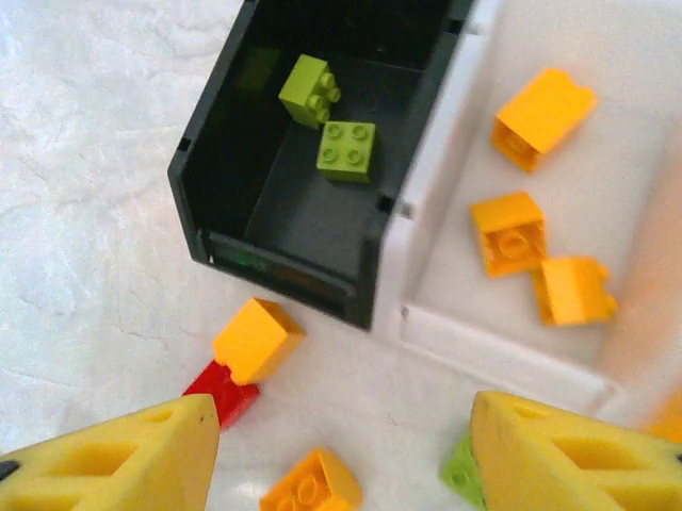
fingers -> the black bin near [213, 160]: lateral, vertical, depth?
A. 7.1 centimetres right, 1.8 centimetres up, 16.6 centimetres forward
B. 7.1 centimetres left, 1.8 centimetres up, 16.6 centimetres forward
B. 7.1 centimetres left, 1.8 centimetres up, 16.6 centimetres forward
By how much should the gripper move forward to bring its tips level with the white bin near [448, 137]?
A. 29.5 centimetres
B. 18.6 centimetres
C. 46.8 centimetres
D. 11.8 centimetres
D. 11.8 centimetres
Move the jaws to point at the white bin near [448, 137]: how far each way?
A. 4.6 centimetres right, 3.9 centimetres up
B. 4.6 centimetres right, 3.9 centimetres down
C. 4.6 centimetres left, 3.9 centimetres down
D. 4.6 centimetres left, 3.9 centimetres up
A. 4.6 centimetres right, 3.9 centimetres up
